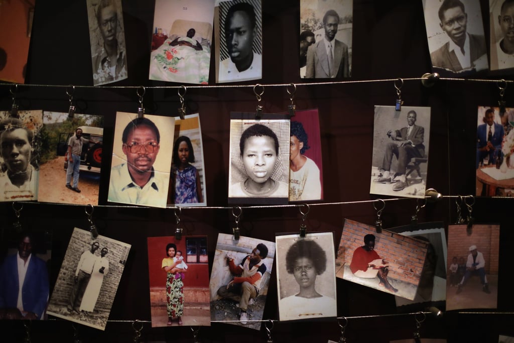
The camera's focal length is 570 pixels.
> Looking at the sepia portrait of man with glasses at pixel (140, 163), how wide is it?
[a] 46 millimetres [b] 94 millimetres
b
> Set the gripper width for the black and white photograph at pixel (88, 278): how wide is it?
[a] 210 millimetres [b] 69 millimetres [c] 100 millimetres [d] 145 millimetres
c
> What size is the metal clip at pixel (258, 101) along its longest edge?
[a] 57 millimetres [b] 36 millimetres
a
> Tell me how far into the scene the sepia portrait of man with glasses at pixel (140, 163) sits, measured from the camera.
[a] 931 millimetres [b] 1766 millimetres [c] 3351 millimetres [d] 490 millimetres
a
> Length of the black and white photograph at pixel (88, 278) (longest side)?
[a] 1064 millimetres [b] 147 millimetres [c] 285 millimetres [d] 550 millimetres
b
